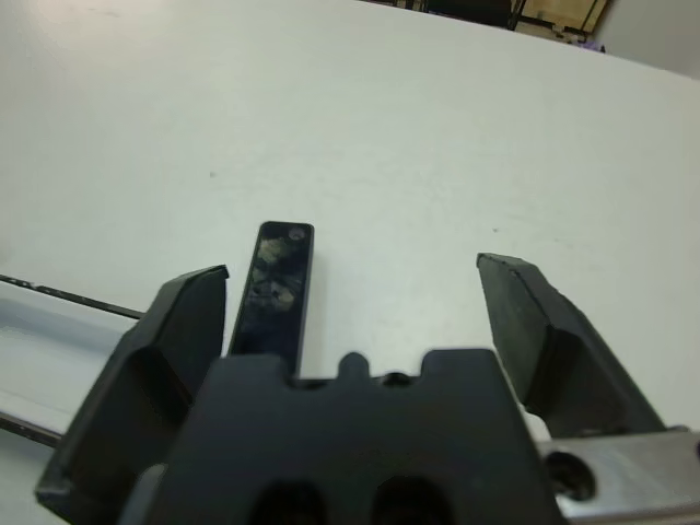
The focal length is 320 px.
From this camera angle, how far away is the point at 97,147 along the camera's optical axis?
0.216m

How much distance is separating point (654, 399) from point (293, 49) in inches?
16.92

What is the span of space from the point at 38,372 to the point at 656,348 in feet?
0.914

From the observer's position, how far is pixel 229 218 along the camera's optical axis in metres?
0.186

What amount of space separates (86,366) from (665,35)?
8.561ft

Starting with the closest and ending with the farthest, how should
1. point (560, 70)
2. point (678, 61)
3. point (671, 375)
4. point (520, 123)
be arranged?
point (671, 375)
point (520, 123)
point (560, 70)
point (678, 61)

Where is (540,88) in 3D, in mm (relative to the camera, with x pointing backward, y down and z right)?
(-354, -212, 197)

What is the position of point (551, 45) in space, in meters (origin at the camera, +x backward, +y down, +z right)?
(-0.435, -0.320, 0.259)

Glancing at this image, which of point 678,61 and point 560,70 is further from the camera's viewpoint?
point 678,61

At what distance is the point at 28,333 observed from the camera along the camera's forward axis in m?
0.131

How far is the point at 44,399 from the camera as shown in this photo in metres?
0.117

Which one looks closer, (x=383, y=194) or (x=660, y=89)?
(x=383, y=194)

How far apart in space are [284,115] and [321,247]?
0.151 meters

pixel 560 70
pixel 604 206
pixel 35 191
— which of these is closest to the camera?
pixel 35 191

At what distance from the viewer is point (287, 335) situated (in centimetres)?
12.7

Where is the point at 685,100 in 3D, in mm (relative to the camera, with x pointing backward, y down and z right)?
(-386, -225, 403)

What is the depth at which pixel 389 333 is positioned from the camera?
0.499 ft

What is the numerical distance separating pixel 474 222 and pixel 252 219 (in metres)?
0.137

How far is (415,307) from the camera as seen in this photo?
16.2 centimetres

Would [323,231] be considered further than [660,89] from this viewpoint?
No

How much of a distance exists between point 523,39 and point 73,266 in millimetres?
561

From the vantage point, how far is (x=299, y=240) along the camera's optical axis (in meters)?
0.158

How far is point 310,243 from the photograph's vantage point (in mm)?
158
